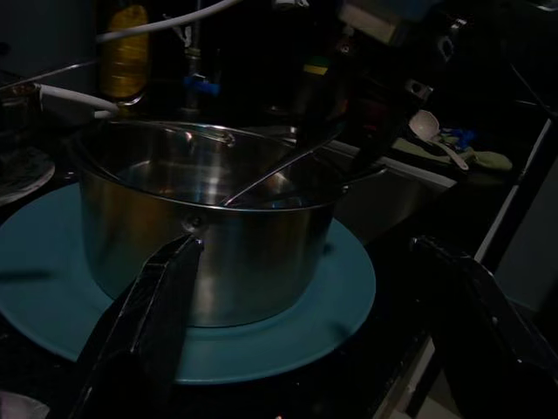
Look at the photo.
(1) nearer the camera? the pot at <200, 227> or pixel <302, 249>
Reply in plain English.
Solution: The pot at <200, 227> is closest.
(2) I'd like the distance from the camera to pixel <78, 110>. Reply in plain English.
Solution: About 43.8 cm.
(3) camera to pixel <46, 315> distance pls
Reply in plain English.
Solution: About 15.1 cm from the camera.
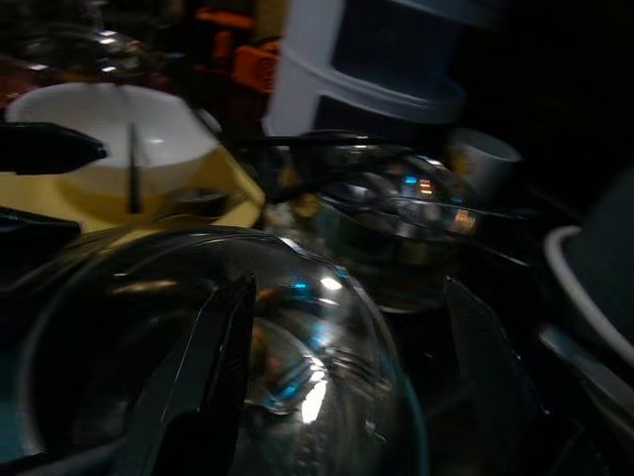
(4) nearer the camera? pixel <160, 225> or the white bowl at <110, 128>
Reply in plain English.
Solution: Pixel <160, 225> is closest.
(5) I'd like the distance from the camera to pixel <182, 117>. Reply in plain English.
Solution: About 38.5 cm.
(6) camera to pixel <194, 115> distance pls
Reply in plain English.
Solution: About 39.1 cm from the camera.
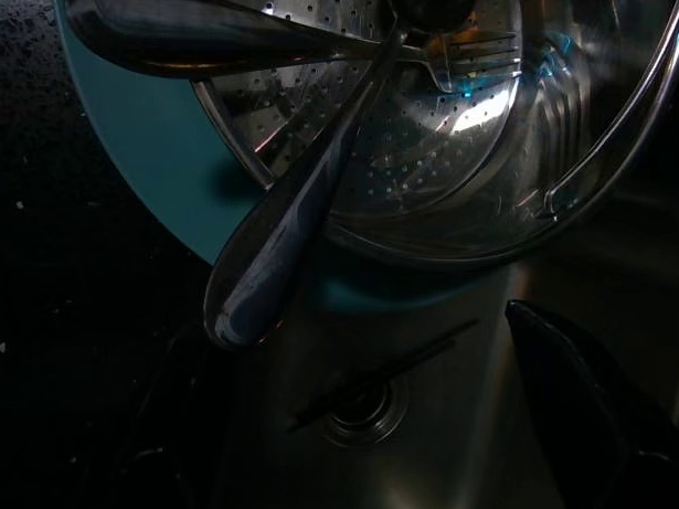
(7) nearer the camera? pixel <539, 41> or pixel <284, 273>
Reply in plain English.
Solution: Pixel <284, 273> is closest.
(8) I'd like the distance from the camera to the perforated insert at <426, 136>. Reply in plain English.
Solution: About 18.8 cm.
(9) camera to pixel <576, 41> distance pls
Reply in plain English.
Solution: About 16.0 cm from the camera.
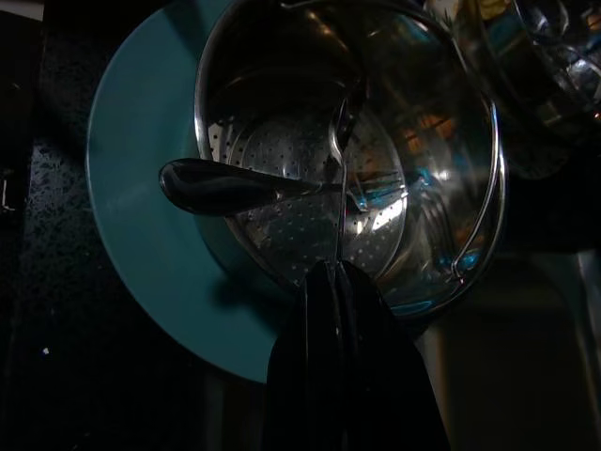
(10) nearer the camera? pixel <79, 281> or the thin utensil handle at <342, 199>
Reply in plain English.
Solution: Pixel <79, 281> is closest.
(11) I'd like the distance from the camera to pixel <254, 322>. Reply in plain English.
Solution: About 16.6 cm.
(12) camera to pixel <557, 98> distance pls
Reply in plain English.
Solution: About 23.9 cm from the camera.
